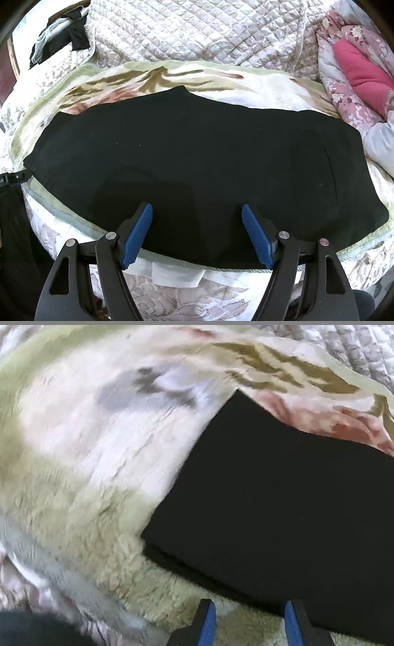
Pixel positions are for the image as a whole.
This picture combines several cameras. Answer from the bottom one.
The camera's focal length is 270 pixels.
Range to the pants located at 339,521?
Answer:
153 mm
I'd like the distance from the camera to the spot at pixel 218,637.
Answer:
111 mm
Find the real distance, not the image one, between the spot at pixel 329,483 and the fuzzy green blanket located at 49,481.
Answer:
185 mm
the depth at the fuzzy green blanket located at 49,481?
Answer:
143 mm
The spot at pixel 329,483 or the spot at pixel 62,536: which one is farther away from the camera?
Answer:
The spot at pixel 329,483
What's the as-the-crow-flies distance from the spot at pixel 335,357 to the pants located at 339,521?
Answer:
425 mm
